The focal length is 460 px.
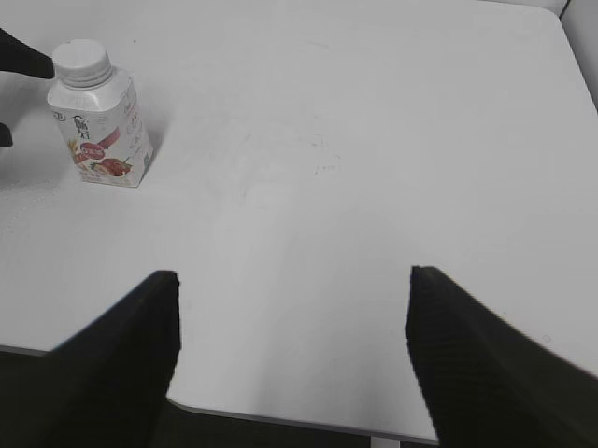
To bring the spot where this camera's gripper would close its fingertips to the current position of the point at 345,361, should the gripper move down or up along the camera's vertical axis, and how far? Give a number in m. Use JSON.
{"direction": "down", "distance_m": 0.091}

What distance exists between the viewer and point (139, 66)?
54.0 cm

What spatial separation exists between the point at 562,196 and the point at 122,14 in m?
0.563

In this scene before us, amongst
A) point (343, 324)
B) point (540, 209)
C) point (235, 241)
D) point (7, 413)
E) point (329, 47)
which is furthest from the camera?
point (329, 47)

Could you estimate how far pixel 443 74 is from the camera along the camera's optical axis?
0.560 meters

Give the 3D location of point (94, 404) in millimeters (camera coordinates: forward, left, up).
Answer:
(72, 32, -31)

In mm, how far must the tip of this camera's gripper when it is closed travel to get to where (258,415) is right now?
234

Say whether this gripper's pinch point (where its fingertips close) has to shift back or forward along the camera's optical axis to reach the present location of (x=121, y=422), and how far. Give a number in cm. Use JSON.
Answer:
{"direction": "back", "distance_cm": 3.8}

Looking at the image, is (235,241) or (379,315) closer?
(379,315)

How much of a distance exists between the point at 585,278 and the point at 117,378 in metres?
0.424

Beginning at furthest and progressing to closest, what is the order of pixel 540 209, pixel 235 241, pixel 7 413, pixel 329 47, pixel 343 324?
pixel 329 47, pixel 540 209, pixel 235 241, pixel 343 324, pixel 7 413

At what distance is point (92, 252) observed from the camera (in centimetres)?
39.0

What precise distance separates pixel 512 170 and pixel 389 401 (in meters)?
0.273

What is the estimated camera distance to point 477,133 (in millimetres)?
501

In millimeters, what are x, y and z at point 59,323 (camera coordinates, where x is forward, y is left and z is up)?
(352, 184, -89)

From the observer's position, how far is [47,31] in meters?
0.572

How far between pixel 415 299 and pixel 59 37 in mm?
600

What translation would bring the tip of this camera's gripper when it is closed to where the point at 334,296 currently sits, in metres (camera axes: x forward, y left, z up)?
(0.256, -0.029, -0.048)

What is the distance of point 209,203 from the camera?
0.426m

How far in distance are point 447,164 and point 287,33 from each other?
0.904 ft

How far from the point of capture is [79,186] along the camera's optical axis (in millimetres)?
432

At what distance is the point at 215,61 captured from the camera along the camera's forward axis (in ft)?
1.814

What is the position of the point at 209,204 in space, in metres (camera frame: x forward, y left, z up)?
(0.426, 0.085, 0.002)

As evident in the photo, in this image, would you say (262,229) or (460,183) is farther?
(460,183)

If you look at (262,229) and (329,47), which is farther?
(329,47)

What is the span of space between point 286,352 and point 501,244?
0.218m

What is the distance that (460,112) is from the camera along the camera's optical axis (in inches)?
20.48
